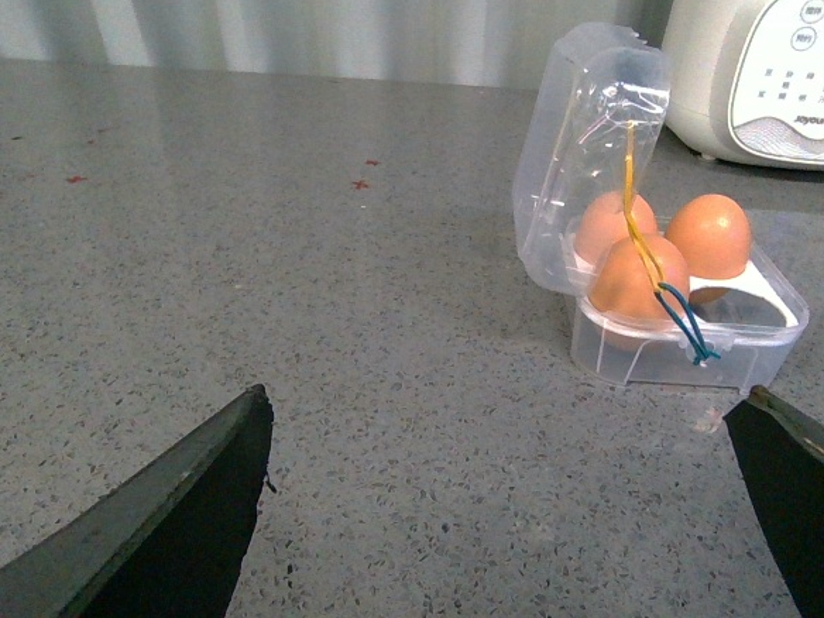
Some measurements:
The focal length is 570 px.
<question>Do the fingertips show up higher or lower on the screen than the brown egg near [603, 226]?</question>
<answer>lower</answer>
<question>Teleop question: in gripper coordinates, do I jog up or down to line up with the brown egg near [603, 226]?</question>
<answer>down</answer>
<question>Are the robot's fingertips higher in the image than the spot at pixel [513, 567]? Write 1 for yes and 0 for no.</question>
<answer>1</answer>
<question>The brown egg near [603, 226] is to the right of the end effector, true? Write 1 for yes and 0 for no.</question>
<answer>1</answer>
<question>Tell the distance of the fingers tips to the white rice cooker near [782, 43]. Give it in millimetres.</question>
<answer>~445 mm</answer>
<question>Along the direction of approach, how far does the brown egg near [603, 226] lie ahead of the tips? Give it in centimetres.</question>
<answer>~16.4 cm</answer>
